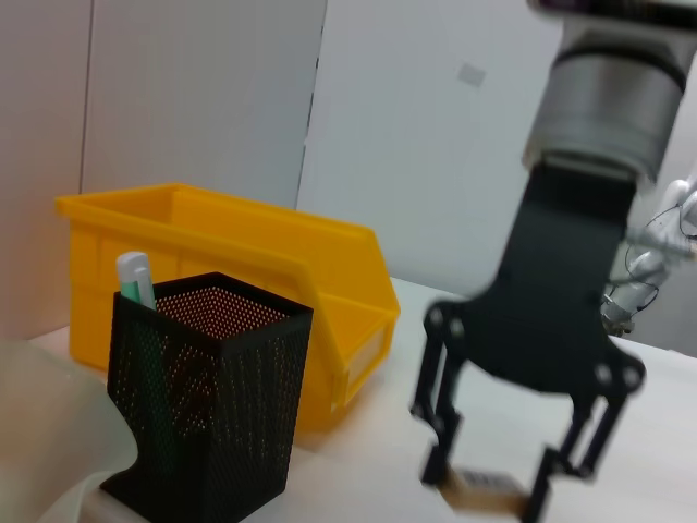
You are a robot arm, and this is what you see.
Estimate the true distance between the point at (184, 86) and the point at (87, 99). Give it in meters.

About 0.121 m.

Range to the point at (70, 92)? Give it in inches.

About 19.1 in.

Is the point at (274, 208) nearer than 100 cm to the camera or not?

Yes.

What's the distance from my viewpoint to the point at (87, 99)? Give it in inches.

About 19.7 in.

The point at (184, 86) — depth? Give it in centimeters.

About 60.6 cm.

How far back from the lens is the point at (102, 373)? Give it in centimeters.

About 46.9 cm.

